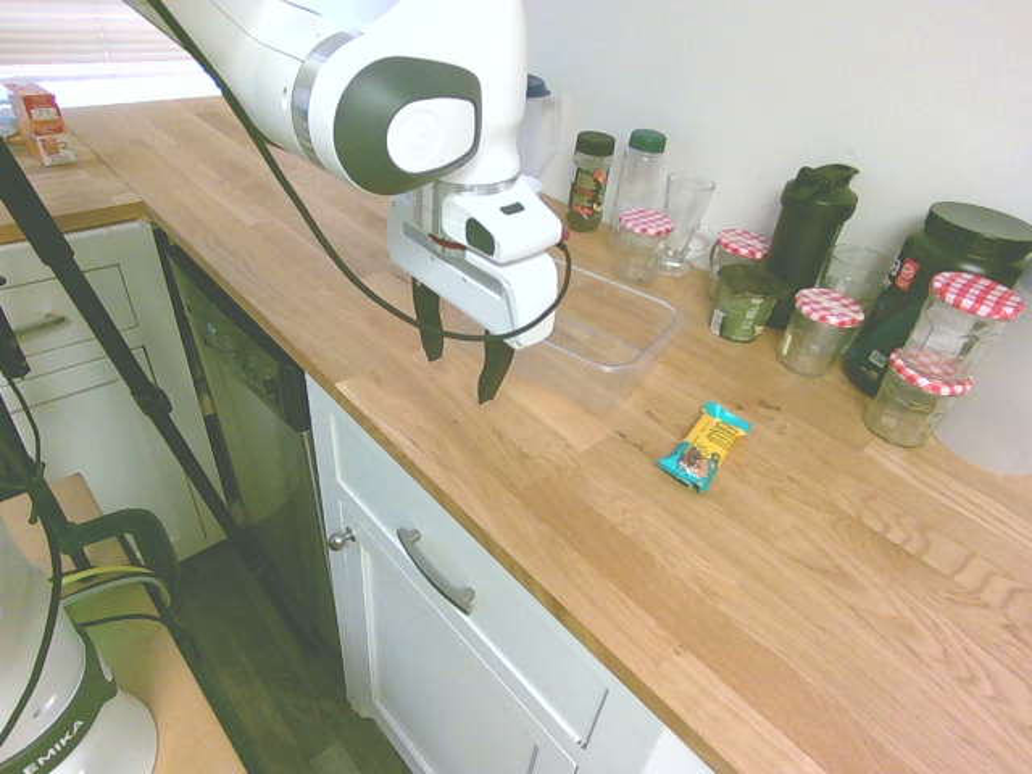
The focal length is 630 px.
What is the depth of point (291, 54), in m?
0.399
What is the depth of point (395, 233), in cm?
59.5
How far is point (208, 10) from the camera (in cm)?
38.3
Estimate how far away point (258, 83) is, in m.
0.417
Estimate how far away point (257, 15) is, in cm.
40.9
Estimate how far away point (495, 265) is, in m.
0.487
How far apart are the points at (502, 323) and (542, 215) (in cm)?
9.3
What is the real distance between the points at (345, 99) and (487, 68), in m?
0.108
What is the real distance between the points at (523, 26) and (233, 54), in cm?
19.3
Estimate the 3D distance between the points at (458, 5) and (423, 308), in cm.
28.5
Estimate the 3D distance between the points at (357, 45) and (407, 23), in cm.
3.6
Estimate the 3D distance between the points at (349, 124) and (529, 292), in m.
0.181
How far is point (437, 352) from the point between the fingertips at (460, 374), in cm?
4.0
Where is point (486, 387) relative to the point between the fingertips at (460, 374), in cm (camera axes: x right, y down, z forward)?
2.9, 1.3, -4.7
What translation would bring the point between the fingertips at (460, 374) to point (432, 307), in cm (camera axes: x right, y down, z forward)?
-2.5, -6.7, -2.0
